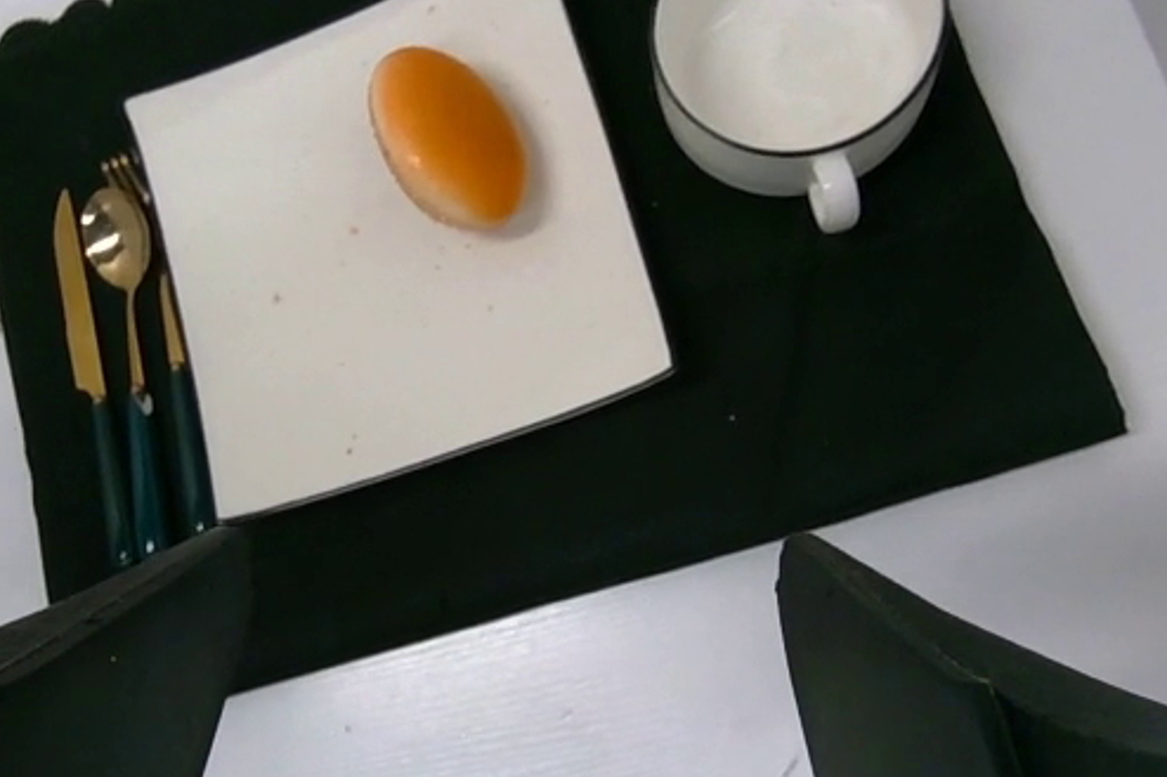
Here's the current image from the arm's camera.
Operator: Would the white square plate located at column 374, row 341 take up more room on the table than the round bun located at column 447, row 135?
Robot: Yes.
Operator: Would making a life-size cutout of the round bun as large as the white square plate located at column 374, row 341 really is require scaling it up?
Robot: Yes.
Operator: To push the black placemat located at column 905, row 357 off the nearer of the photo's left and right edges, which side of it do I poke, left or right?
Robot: Left.
